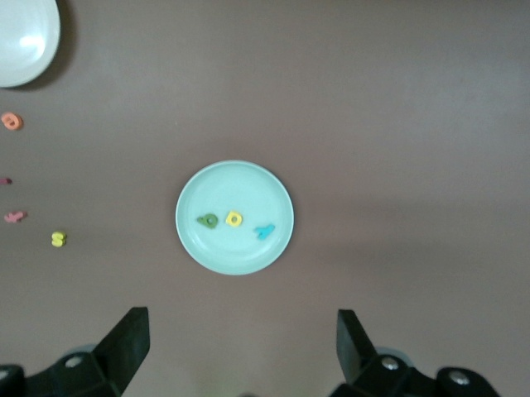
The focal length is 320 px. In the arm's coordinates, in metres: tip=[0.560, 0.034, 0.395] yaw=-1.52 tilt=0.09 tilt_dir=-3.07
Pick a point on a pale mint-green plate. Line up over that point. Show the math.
Pale mint-green plate: pixel (243, 188)
Going straight down, the gripper lands at: (257, 189)
Offset right in the image: about -0.023 m
Offset up in the image: about 0.001 m
Image right, in the arm's axes = (cos(yaw), sin(yaw)) = (cos(-1.52), sin(-1.52)) = (0.051, -0.999)
Image up, in the arm's axes = (-sin(yaw), cos(yaw)) = (0.999, 0.051)
Move = offset right * image right + offset up * image up = -0.023 * (0.051, -0.999) + 0.001 * (0.999, 0.051) = (0.000, 0.023) m
New position = tip + move = (0.560, 0.034) + (0.000, 0.023) = (0.560, 0.057) m
Length of the move = sqrt(0.000^2 + 0.023^2) = 0.023 m
Lined up already (within 0.02 m)? 0.023 >= 0.02, so no
